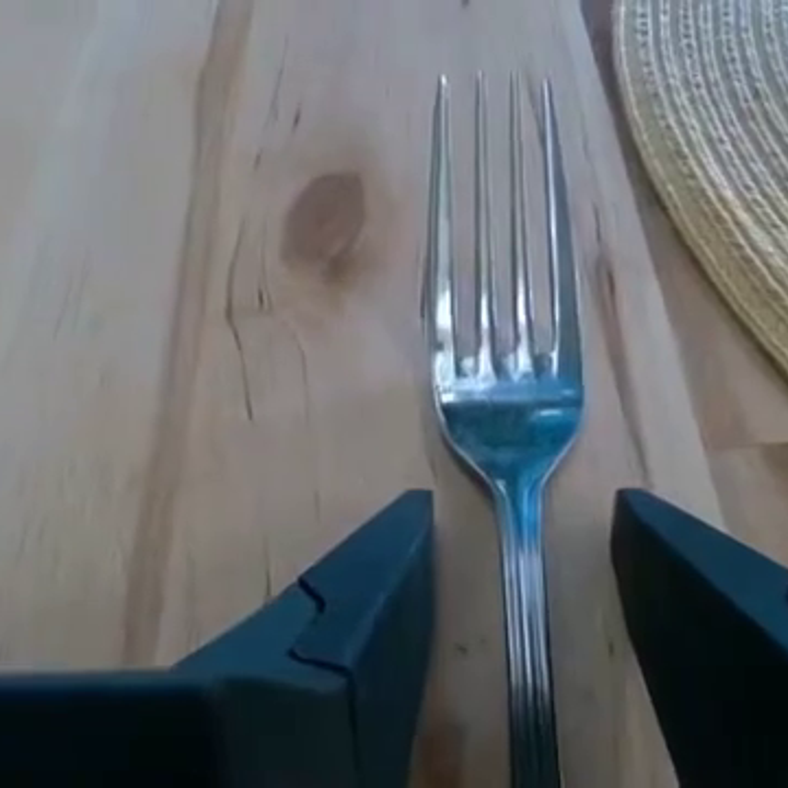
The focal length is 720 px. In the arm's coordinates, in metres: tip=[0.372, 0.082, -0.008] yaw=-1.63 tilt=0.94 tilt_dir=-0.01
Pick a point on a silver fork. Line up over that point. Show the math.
Silver fork: pixel (511, 412)
Spot straight below the gripper: (530, 517)
Error right in the image ~ -0.002 m
Error up in the image ~ 0.017 m
Image right, in the arm's axes = (cos(yaw), sin(yaw)) = (cos(-1.63), sin(-1.63)) = (-0.059, -0.998)
Image up, in the arm's axes = (-sin(yaw), cos(yaw)) = (0.998, -0.059)
Move = error right * image right + error up * image up = -0.002 * (-0.059, -0.998) + 0.017 * (0.998, -0.059) = (0.017, 0.001) m
Goal = tip + move = (0.372, 0.082) + (0.017, 0.001) = (0.389, 0.083) m
Distance to move = sqrt(0.017**2 + 0.001**2) = 0.017 m
Lined up before the move (within 0.02 m)? 0.017 < 0.02, so yes
